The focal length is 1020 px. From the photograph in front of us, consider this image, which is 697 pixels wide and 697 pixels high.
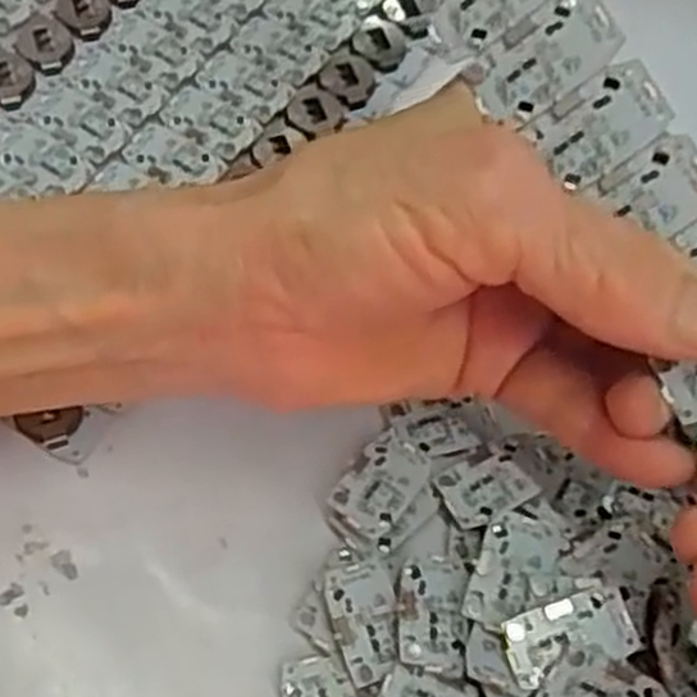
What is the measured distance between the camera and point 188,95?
0.33m

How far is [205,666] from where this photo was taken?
243 millimetres

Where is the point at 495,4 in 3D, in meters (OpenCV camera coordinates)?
(0.029, -0.070, 0.224)

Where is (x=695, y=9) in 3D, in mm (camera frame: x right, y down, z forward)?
(119, -116, 387)

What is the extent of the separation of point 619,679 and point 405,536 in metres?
0.06

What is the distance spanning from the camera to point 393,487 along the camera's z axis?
261 mm

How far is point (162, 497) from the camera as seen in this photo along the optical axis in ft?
0.87

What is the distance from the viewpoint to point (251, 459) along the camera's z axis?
0.893 ft

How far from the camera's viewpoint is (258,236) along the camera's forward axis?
208mm

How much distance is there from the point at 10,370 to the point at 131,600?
67 mm

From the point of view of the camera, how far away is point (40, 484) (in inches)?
10.19

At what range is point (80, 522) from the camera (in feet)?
0.84

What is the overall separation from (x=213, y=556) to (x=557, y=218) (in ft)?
0.40

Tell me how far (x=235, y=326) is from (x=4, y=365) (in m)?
0.05

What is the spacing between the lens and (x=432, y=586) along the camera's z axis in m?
0.25

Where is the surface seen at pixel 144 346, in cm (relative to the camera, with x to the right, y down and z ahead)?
(-4.5, 0.0, 22.1)

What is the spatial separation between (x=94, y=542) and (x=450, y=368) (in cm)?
10.1

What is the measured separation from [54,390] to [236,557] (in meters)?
0.07
